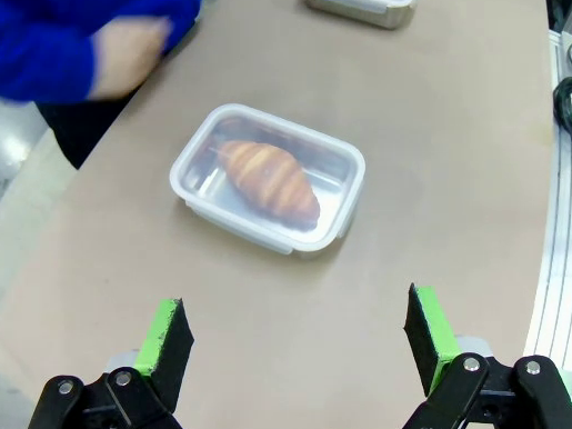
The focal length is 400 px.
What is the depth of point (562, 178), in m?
0.629
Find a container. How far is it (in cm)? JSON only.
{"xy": [331, 165], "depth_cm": 46.0}
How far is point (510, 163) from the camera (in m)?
0.488
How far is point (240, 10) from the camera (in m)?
0.644
